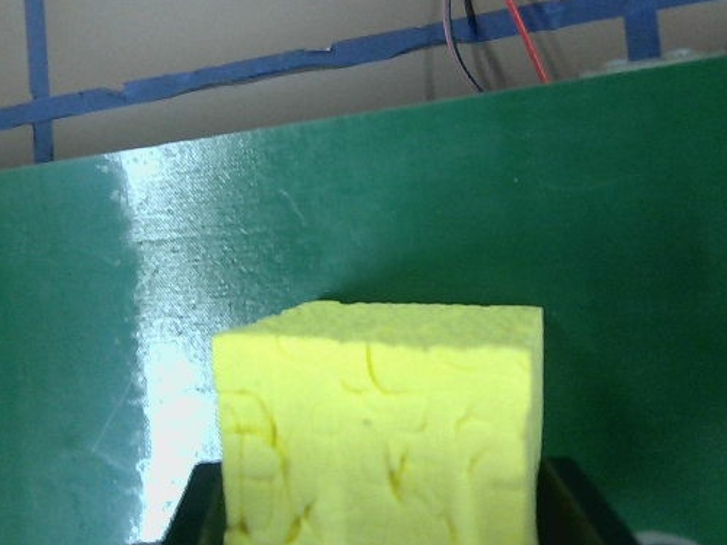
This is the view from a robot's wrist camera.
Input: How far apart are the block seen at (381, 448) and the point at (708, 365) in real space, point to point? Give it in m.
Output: 0.087 meters.
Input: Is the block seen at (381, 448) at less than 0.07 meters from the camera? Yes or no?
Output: No.
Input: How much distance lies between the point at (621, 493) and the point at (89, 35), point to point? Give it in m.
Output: 0.259 meters.
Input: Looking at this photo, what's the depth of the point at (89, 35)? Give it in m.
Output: 0.276 meters.
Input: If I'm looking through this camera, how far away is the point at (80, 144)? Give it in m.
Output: 0.278 meters.
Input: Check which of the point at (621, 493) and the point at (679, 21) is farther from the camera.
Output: The point at (679, 21).
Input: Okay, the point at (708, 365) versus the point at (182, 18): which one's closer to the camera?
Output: The point at (708, 365).
